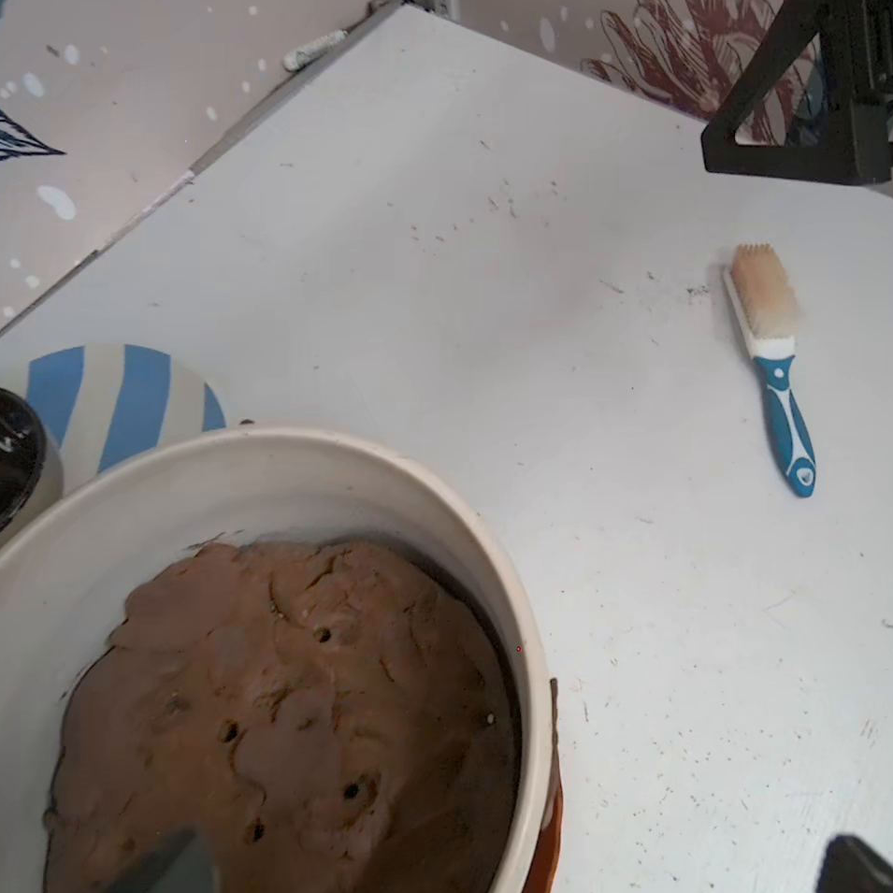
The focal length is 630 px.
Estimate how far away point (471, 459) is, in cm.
43.1
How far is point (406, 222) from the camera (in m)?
0.531
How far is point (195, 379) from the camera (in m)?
0.447
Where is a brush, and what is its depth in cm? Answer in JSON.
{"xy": [763, 297], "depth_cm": 45.5}
